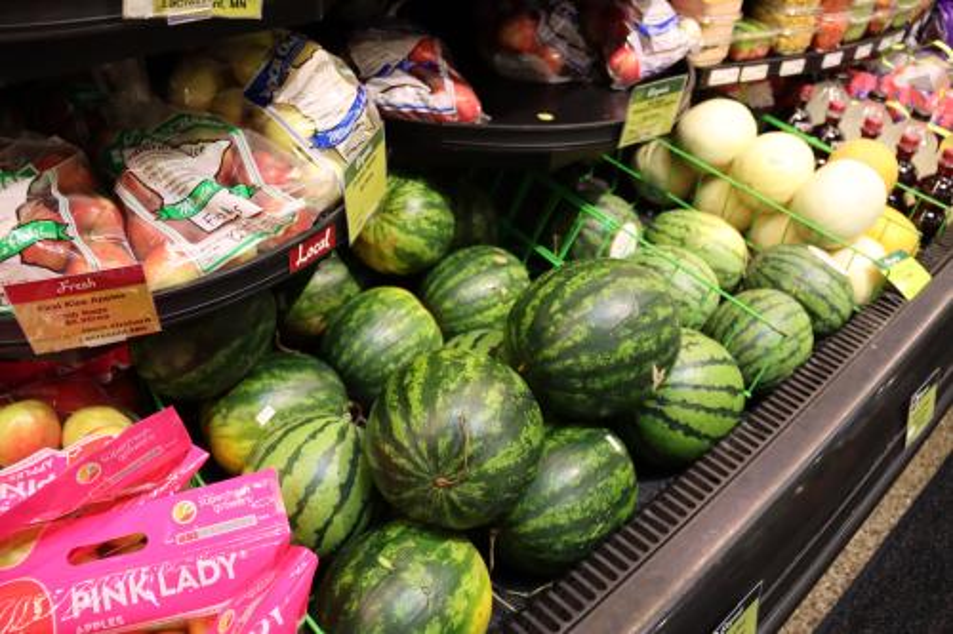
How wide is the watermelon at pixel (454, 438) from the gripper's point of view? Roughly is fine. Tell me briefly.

Somewhere near 0.2 meters.

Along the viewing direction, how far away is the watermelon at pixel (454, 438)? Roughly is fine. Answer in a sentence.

I'd estimate 1.4 meters.

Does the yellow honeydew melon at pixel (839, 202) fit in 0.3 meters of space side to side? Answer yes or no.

yes

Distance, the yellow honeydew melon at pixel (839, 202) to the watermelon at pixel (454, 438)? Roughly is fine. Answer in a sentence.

I'd say 1.0 meters.

